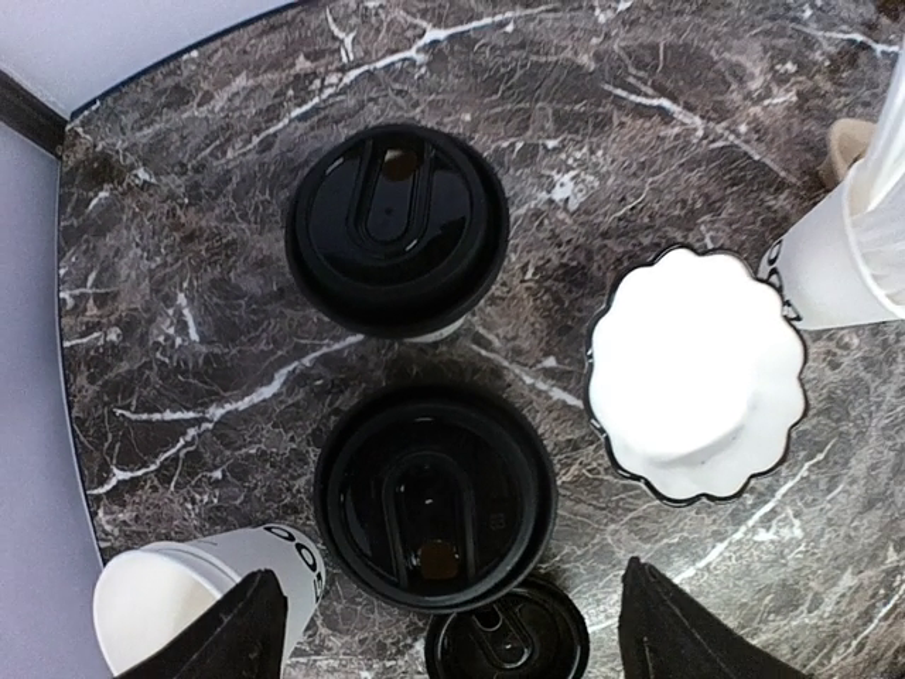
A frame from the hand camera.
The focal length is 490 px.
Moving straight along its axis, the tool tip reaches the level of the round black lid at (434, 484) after 6.3 centimeters.
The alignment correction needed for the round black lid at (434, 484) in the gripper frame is 0.5 centimeters left and 2.1 centimeters down.
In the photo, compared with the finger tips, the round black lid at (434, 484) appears higher.
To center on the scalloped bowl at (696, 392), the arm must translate right.
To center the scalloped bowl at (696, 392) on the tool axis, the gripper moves 14.8 centimeters right and 4.6 centimeters down.
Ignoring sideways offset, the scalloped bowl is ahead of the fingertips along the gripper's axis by 16.4 centimeters.
